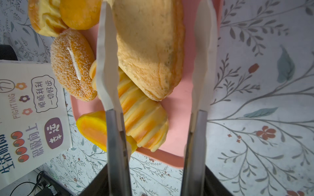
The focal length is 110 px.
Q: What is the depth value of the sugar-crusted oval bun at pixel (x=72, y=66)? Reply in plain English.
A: The camera sees the sugar-crusted oval bun at pixel (x=72, y=66) at a depth of 0.162 m.
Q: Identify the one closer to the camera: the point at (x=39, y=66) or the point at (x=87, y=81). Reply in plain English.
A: From the camera's viewpoint, the closer of the point at (x=39, y=66) and the point at (x=87, y=81) is the point at (x=87, y=81).
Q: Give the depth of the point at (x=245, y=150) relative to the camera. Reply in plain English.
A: From the lens, the point at (x=245, y=150) is about 0.132 m away.
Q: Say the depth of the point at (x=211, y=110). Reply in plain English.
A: In camera coordinates, the point at (x=211, y=110) has a depth of 0.139 m.
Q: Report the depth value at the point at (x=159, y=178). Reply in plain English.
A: From the lens, the point at (x=159, y=178) is about 0.198 m away.
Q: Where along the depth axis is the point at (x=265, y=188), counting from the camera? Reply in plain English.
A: The estimated depth of the point at (x=265, y=188) from the camera is 0.132 m.
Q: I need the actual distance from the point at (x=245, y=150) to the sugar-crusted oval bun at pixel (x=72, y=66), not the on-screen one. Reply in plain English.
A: The real-world distance between the point at (x=245, y=150) and the sugar-crusted oval bun at pixel (x=72, y=66) is approximately 0.256 m.
